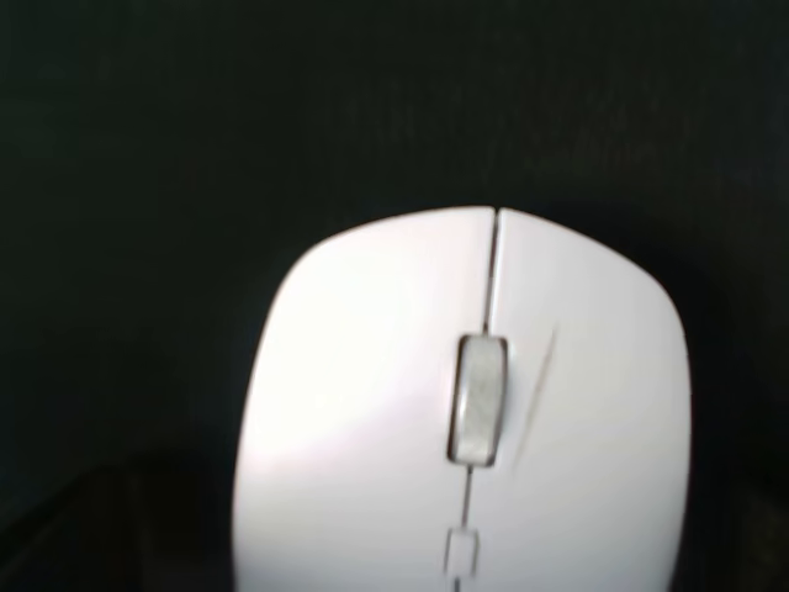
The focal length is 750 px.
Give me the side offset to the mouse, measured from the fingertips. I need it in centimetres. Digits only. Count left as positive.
-1.2
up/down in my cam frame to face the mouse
up
